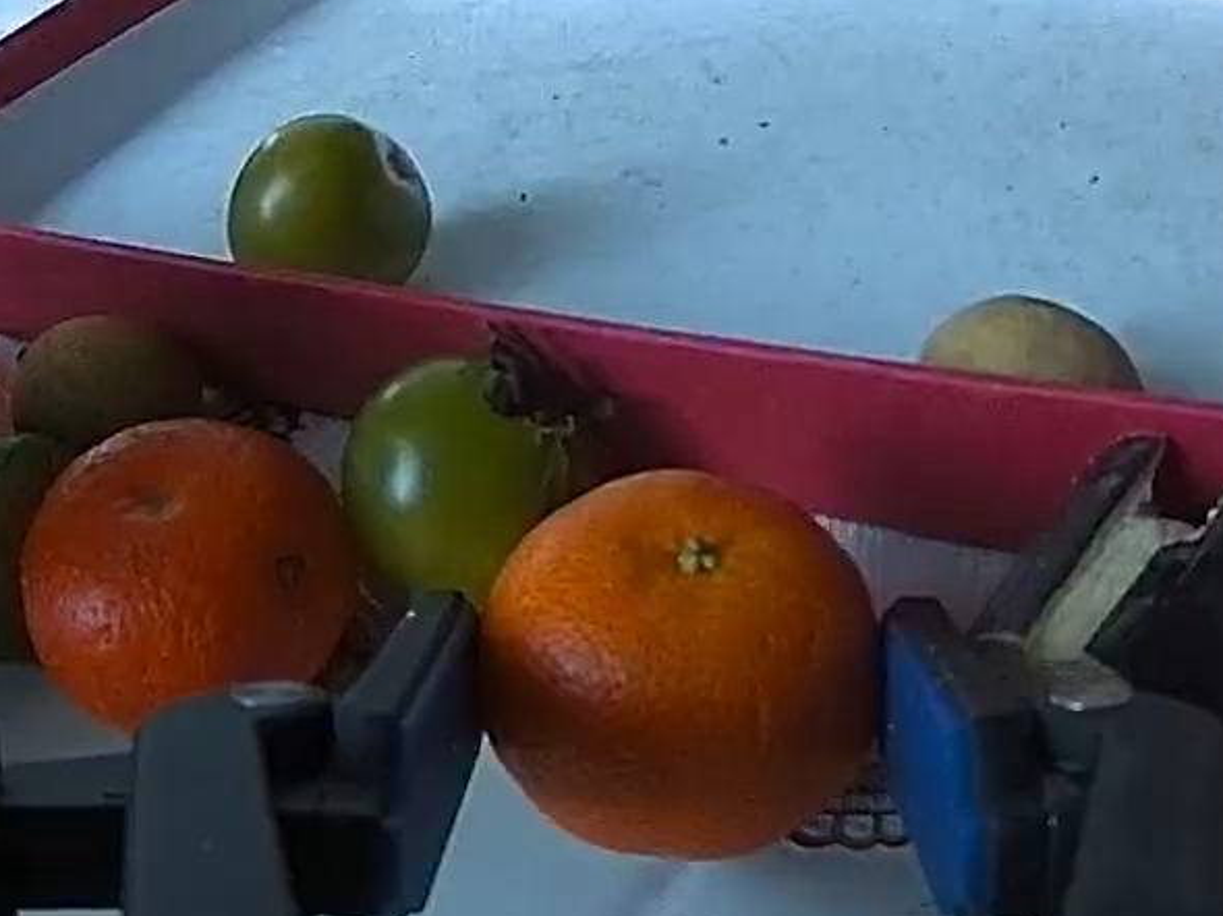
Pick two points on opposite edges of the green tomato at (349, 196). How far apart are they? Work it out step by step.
Actual span ≈ 3.4 cm
Opposite edges: (233, 183), (433, 206)
Span in the image = √((433 − 233)² + (206 − 183)²) = 201 px
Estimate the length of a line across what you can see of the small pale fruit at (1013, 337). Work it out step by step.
Actual span ≈ 2.6 cm
Opposite edges: (938, 326), (1129, 355)
Span in the image = √((1129 − 938)² + (355 − 326)²) = 193 px
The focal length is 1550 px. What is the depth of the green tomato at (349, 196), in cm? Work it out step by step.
Distance = focal length × actual span ÷ span in the image = 1550 × 3.4 ÷ 201 = 26.2 cm
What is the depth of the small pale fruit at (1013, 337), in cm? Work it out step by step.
Distance = focal length × actual span ÷ span in the image = 1550 × 2.6 ÷ 193 = 20.9 cm
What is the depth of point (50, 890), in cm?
8.3
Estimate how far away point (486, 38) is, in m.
0.36
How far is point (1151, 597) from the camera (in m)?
0.15
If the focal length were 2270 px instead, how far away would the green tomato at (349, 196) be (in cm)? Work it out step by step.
Distance = focal length × actual span ÷ span in the image = 2270 × 3.4 ÷ 201 = 38.4 cm
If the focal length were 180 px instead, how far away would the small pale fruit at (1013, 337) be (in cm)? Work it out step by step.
Distance = focal length × actual span ÷ span in the image = 180 × 2.6 ÷ 193 = 2.4 cm
